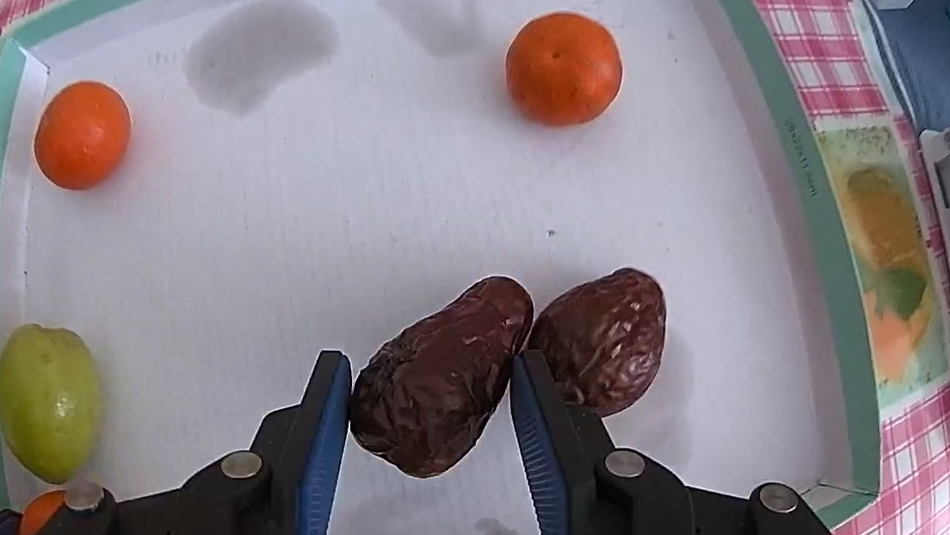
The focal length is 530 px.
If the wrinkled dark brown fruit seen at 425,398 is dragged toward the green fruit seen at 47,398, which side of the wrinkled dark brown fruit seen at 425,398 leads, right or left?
left
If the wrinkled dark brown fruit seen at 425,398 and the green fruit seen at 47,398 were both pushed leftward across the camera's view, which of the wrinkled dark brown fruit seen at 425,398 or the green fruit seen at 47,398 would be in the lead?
the green fruit
